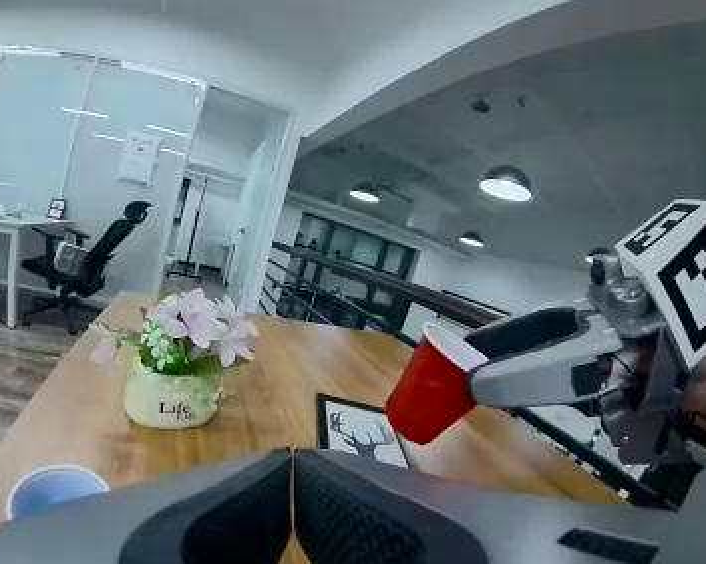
Please tell me the depth of point (144, 271) as seen from the camera. In feet, please. Number only.
8.3

how far past point (233, 147) is point (299, 173), depth-wise
In feet, please. Number only.
4.1

Please identify which of point (287, 116) and point (110, 229) is nearest the camera.
point (110, 229)

Quick one: depth of point (213, 404)? In feet, please. Number only.
1.2

